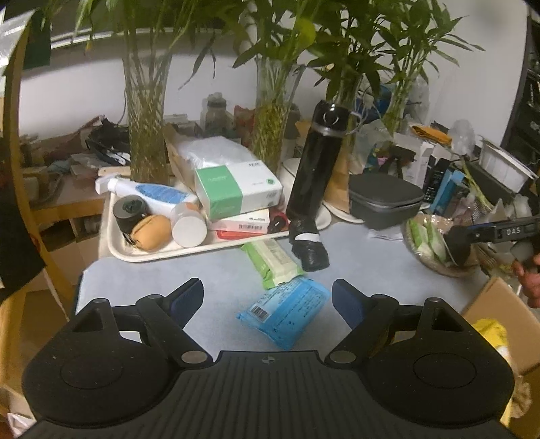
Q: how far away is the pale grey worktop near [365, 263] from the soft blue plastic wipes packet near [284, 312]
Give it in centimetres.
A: 20.8 cm
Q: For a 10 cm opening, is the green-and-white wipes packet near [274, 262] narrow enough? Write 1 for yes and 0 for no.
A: 1
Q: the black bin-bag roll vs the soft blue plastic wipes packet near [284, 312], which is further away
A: the black bin-bag roll
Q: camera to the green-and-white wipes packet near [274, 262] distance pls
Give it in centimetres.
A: 36.9 cm
